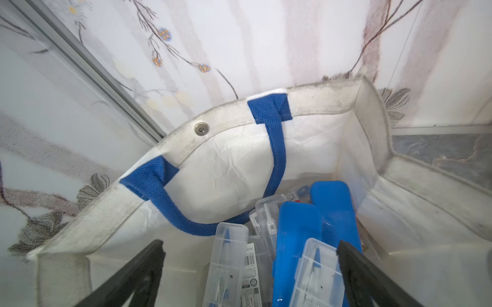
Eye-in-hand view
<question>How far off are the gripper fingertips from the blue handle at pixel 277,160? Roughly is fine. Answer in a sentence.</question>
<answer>The blue handle at pixel 277,160 is located 14 centimetres from the end effector's fingertips.</answer>
